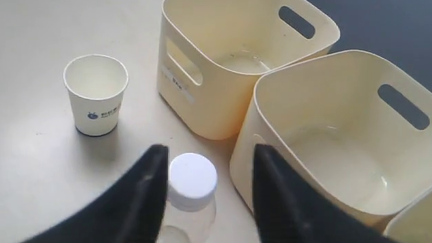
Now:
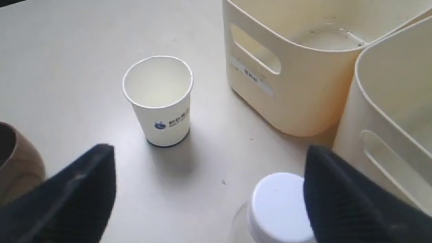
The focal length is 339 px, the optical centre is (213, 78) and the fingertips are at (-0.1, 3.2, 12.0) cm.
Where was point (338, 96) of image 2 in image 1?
[242, 110]
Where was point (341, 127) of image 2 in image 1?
[240, 135]
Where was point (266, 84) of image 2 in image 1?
[189, 92]
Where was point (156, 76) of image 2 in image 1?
[94, 71]
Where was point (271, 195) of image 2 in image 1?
[184, 168]
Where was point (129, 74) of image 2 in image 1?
[70, 66]
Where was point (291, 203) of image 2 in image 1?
[199, 174]
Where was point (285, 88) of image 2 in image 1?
[203, 98]
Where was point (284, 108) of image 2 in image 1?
[200, 114]
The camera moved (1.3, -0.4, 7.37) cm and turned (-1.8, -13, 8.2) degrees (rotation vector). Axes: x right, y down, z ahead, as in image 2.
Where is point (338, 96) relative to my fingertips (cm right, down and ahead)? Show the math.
In image 1: (242, 110)
Lens distortion: small
Without the rotation = (242, 110) rotated by (1.8, 13, -8.2) degrees = (326, 90)
Disparity in x = 326 - 338 = -12 px
Pixels from centre = 326 - 213 = 113 px
Depth = (focal length * move right - pixels from centre * move ahead) / disparity = (339 * 1.3 - 113 * 7.37) / (-12) = (440.7 - 832.81) / (-12) = -392.11 / (-12) = 32.7 cm
Right of the camera = (x - centre x) * depth / focal length = (338 - 213) * 32.7 / 339 = 12.1 cm
Down from the camera = (y - centre y) * depth / focal length = (96 - 78) * 32.7 / 339 = 1.7 cm
Offset = (right, down, depth) - fingertips = (12.1, 1.7, 32.7) - (-0.1, 3.2, 12.0) = (12.2, -1.5, 20.7) cm
Between the fingers? no
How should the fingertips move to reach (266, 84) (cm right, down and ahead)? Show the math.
In image 1: (189, 92)
Lens distortion: small
Without the rotation = (189, 92) rotated by (1.8, 13, -8.2) degrees = (268, 79)
Disparity in y = 79 - 84 = -5 px, too small to triangulate
Depth ~ 35.8 cm
Right of the camera = (x - centre x) * depth / focal length = (266 - 213) * 35.8 / 339 = 5.6 cm
Down from the camera = (y - centre y) * depth / focal length = (84 - 78) * 35.8 / 339 = 0.6 cm
Offset = (right, down, depth) - fingertips = (5.6, 0.6, 35.8) - (-0.1, 3.2, 12.0) = (5.7, -2.6, 23.8) cm
Between the fingers? no
